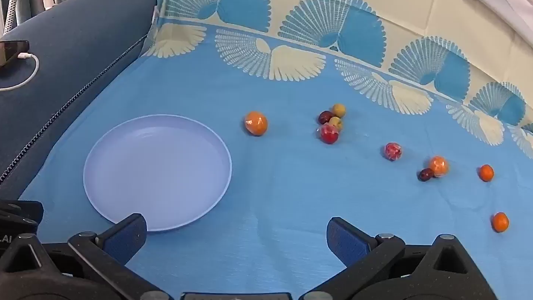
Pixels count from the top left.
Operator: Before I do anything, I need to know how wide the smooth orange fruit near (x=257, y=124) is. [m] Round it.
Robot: 0.04 m
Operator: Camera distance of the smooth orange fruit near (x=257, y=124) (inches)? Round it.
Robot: 17 in
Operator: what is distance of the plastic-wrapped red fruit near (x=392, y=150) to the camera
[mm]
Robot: 424 mm
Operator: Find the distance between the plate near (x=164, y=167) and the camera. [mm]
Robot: 378 mm
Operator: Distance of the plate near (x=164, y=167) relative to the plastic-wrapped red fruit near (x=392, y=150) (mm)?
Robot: 373 mm
